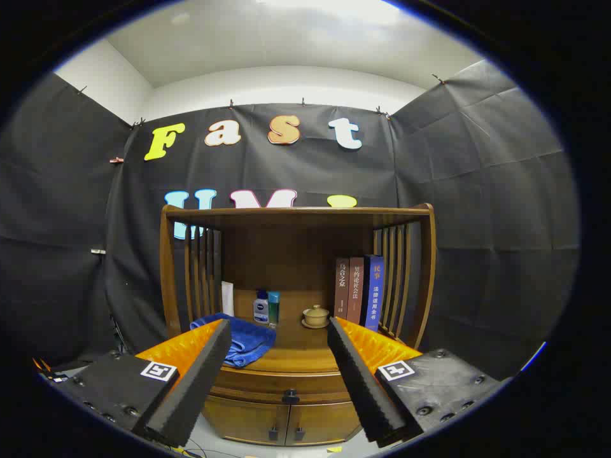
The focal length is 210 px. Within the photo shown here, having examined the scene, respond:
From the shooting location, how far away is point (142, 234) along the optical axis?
3.108ft

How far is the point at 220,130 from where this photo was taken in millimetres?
1135

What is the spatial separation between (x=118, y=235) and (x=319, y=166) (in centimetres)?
132.2

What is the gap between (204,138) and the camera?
1.116 m

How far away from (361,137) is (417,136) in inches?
15.33

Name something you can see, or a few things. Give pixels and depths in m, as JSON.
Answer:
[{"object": "cabinet", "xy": [295, 305], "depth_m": 0.684}, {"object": "drawer", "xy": [282, 385], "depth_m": 0.311}, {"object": "countertop", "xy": [301, 359], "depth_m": 0.398}, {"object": "towel", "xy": [244, 340], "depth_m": 0.391}]

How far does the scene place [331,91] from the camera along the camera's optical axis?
4.260ft

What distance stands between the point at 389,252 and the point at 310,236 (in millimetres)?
276

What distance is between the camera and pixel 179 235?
0.944 metres

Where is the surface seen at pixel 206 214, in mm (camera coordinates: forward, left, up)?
(370, 190, 35)

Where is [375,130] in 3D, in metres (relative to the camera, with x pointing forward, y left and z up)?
(1.248, -0.511, 0.786)

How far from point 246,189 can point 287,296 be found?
70.5 centimetres

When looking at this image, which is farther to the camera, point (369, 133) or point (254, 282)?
point (369, 133)

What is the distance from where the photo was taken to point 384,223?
1.756 ft

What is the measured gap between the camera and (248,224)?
21.44 inches

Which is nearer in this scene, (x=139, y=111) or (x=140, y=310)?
(x=140, y=310)

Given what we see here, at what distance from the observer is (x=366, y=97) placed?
1.316 metres

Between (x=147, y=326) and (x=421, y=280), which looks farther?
(x=147, y=326)
